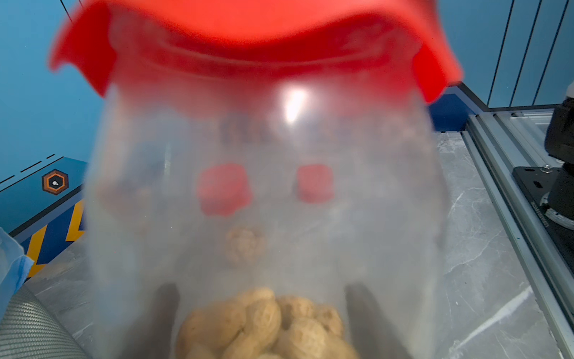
Seen from the camera, of the point at (437, 291) and the point at (64, 261) the further one is the point at (64, 261).
The z-distance from the camera to the point at (491, 300) is two hundred eighty millimetres.
For the point at (33, 199) versus the point at (533, 301), the deeper object is the point at (33, 199).
The point at (484, 312) has a depth from the camera of two hundred seventy-one millimetres.
The distance from the point at (484, 312) to the point at (33, 199) is six hundred ninety-one millimetres.
From the lens, the point at (373, 325) is about two hundred seventy-nine millimetres away.
